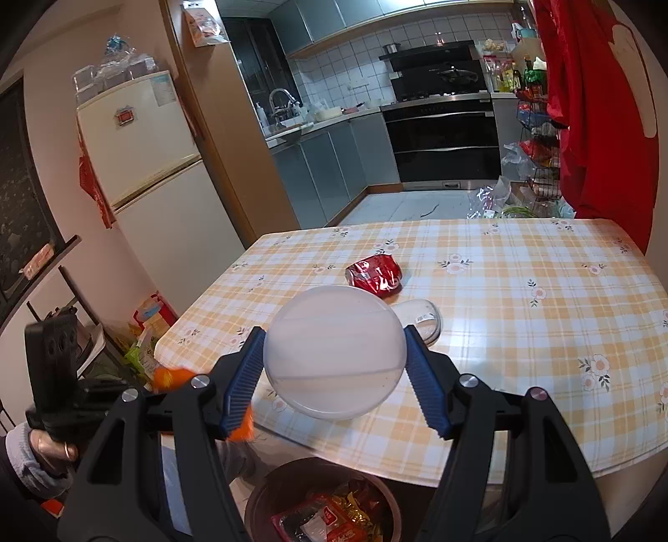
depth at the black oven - 1721mm
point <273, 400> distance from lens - 354mm
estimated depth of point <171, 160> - 857mm
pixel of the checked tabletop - <522, 334>
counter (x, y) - <522, 300>
